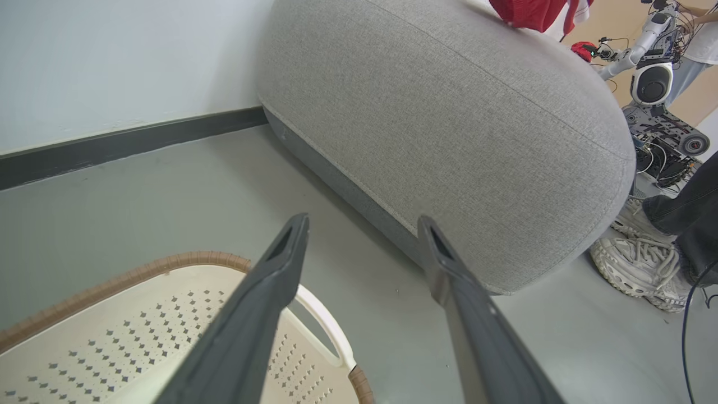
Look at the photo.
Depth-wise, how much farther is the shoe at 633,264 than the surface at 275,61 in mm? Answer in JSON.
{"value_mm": 235}
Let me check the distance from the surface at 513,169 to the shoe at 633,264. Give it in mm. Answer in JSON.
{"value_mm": 637}
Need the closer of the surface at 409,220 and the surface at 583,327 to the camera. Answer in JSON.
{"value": "surface at 409,220"}
